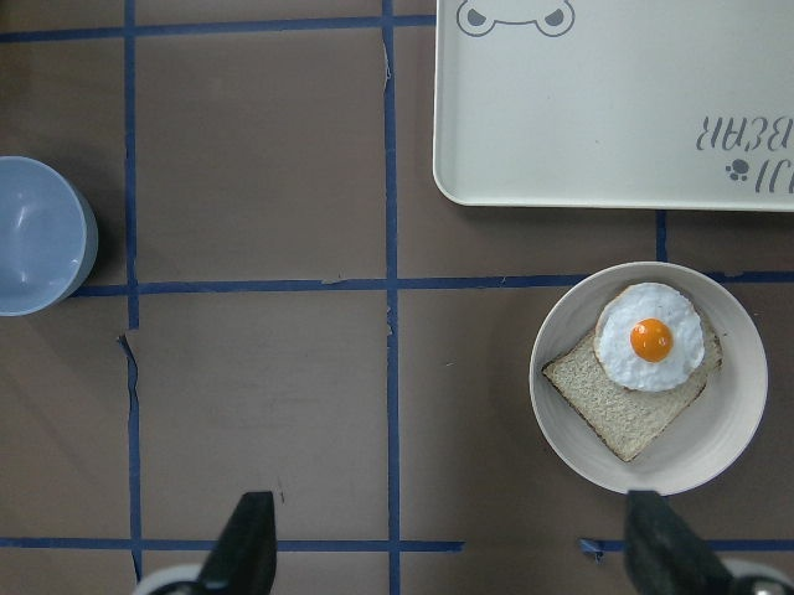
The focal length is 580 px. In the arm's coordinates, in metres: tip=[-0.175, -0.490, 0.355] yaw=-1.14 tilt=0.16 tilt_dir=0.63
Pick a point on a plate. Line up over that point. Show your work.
Plate: pixel (712, 430)
Going straight down, the gripper lands at: (431, 379)
Gap right in the picture ≈ 0.243 m
Gap up in the picture ≈ -0.049 m
Picture right, in the arm's axes = (cos(yaw), sin(yaw)) = (cos(-1.14), sin(-1.14)) = (0.418, -0.909)
Picture up, in the arm's axes = (-sin(yaw), cos(yaw)) = (0.909, 0.418)
Move = gap right × picture right + gap up × picture up = 0.243 × (0.418, -0.909) + (-0.049) × (0.909, 0.418) = (0.057, -0.241) m
New position = tip + move = (-0.175, -0.490) + (0.057, -0.241) = (-0.118, -0.731) m
Distance to move = √(0.057² + (-0.241)²) = 0.248 m
Lined up before moving (within 0.02 m)? 0.248 ≥ 0.02, so no
